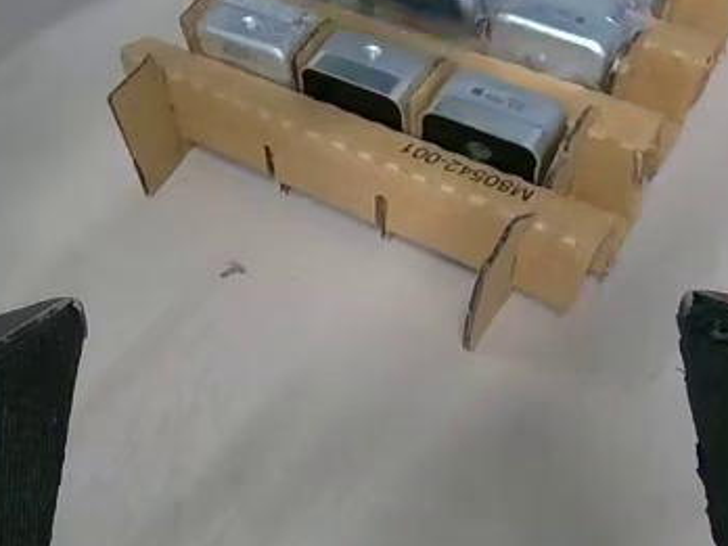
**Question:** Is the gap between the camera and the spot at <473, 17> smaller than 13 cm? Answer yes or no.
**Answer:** No

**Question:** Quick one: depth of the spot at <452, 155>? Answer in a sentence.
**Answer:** The estimated depth of the spot at <452, 155> from the camera is 25.3 cm.

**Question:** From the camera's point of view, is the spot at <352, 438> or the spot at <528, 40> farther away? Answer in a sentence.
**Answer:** Of the spot at <528, 40> and the spot at <352, 438>, the one sitting further away is the spot at <528, 40>.

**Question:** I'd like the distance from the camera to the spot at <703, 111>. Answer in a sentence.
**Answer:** From the look of it, the spot at <703, 111> is 30.4 cm from the camera.

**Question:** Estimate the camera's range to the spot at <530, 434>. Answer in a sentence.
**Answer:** In camera coordinates, the spot at <530, 434> has a depth of 23.3 cm.

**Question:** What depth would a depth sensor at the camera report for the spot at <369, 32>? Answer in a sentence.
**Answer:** The photo places the spot at <369, 32> at a depth of 28.5 cm.

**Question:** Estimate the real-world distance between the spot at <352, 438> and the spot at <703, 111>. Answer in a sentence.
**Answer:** Measured in 3D, the distance from the spot at <352, 438> to the spot at <703, 111> is 17.5 cm.

